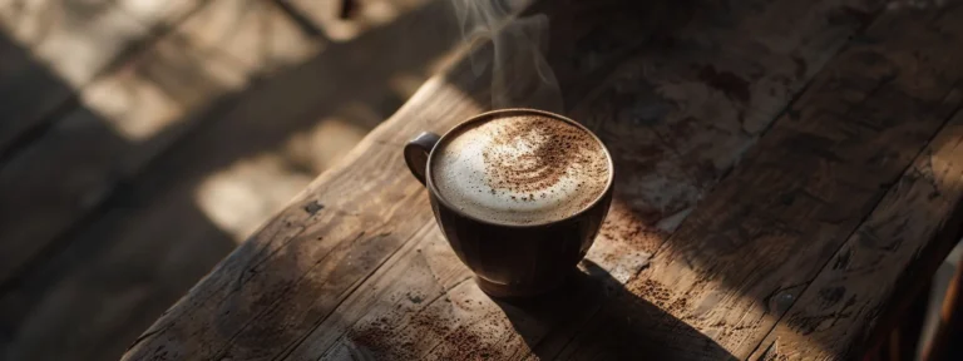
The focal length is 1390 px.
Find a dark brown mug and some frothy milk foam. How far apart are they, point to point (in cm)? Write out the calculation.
Dark brown mug: at (513, 242), depth ≈ 68.7 cm
Frothy milk foam: at (520, 169), depth ≈ 72.0 cm
Gap in the image plane ≈ 3.7 cm
Depth gap = 72.0 − 68.7 = 3.3 cm
Straight-line distance = √(gap in the image plane² + depth gap²) = √(3.7² + 3.3²) = 5.0 cm
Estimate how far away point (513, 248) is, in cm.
69.1
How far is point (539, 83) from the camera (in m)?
0.878
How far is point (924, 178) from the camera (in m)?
0.802
